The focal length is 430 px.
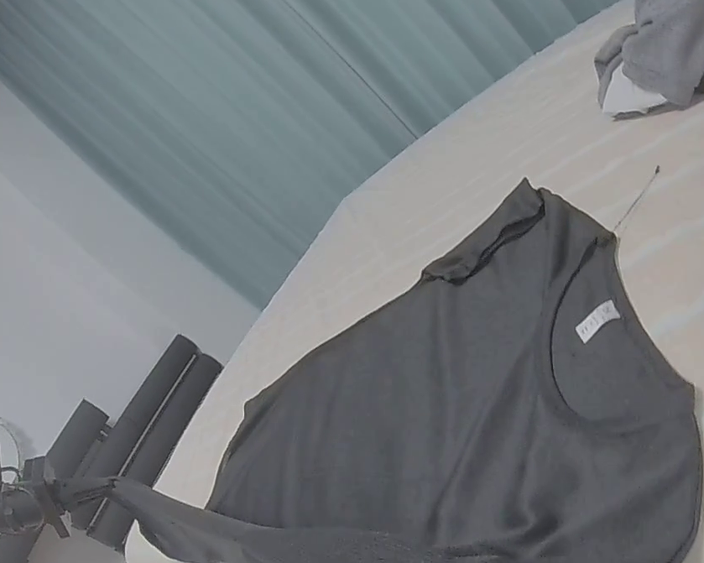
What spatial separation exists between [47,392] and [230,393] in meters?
1.78

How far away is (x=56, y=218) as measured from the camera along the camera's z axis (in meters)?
2.35

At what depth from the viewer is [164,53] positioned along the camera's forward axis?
1.98 meters

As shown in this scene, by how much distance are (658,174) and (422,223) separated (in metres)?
0.45

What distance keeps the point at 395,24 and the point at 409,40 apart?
8.3cm

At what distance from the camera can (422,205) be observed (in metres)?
0.83

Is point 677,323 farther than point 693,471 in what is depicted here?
Yes

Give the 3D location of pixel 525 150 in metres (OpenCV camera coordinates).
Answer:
(0.254, -0.204, 0.618)

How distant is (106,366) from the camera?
7.583 feet

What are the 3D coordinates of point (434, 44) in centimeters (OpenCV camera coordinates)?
(28.4, -92.3, 158.9)

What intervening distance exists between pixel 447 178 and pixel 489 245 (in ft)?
1.43

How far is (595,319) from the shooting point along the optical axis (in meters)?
0.26

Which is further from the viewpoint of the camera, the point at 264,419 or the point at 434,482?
the point at 264,419

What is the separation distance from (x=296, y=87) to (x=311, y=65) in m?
0.13

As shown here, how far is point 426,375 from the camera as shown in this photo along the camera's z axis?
37.8cm

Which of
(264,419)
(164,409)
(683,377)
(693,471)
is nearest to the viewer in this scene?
(693,471)

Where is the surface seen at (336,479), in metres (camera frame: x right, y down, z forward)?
(-0.019, 0.176, 0.370)

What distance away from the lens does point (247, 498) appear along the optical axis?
0.49 m

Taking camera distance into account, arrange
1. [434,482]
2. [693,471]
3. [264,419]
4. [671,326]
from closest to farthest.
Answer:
[693,471], [671,326], [434,482], [264,419]

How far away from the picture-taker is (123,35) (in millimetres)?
1957

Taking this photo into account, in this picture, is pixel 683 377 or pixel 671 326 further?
pixel 671 326

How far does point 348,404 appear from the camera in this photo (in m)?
0.46

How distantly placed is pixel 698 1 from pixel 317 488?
0.61m
